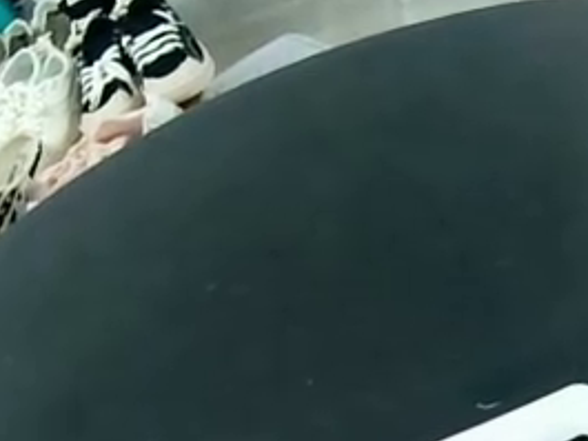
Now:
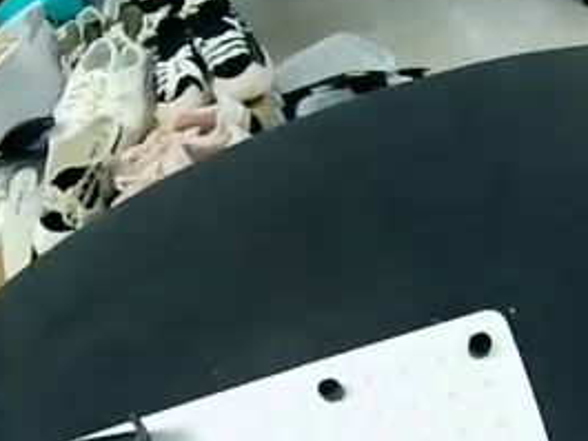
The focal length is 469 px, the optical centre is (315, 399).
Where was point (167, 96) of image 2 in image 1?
[92, 105]
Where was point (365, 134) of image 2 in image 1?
[332, 97]
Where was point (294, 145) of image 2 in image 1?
[223, 123]
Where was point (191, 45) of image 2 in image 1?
[119, 45]
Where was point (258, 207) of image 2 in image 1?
[169, 223]
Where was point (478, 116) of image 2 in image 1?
[501, 67]
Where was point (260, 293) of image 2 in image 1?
[176, 372]
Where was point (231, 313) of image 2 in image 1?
[133, 409]
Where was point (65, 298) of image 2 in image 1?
out of view
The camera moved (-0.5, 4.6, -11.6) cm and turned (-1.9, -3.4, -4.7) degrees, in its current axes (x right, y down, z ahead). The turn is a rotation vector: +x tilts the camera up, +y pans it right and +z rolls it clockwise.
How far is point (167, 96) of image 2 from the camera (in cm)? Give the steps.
In image 1: (92, 105)
Lens distortion: too large to triangulate
Estimated depth ≈ 63.0 cm
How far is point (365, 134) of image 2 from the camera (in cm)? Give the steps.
In image 1: (332, 97)
Lens distortion: too large to triangulate
Estimated depth ≈ 28.9 cm
